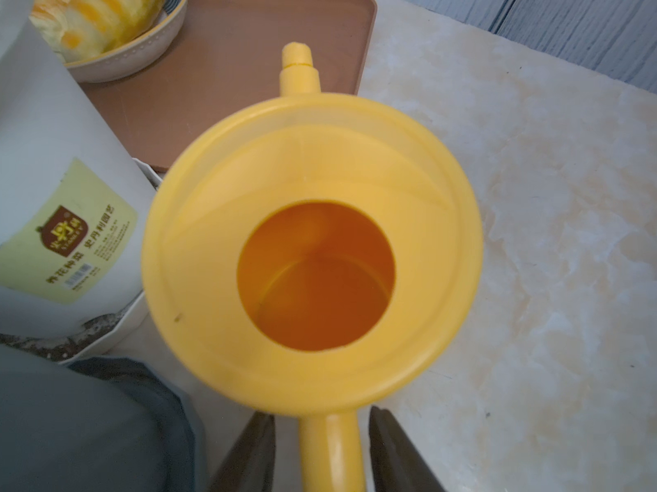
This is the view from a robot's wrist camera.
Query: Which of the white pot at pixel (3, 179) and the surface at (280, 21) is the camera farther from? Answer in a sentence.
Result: I'd go with the surface at (280, 21).
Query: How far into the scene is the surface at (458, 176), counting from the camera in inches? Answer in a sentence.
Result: I'd say 3.1 in.
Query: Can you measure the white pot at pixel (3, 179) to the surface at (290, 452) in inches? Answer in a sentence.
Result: It comes to 6.8 in.
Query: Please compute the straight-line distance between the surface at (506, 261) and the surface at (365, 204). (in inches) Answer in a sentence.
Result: They're about 6.7 in apart.
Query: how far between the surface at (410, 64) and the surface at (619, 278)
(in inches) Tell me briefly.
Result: 9.8 in
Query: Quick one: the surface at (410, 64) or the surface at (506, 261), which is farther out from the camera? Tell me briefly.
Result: Probably the surface at (410, 64).
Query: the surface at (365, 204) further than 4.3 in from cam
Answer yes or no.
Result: No.
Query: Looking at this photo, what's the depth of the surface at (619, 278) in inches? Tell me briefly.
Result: About 7.9 in.
